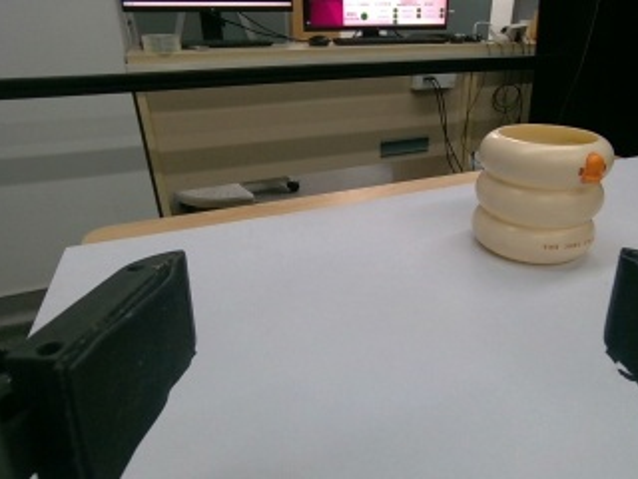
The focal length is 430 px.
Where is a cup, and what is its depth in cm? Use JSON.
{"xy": [539, 196], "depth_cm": 33.2}
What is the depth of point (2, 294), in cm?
132.6
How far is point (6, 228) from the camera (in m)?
1.257
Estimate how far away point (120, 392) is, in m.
0.066
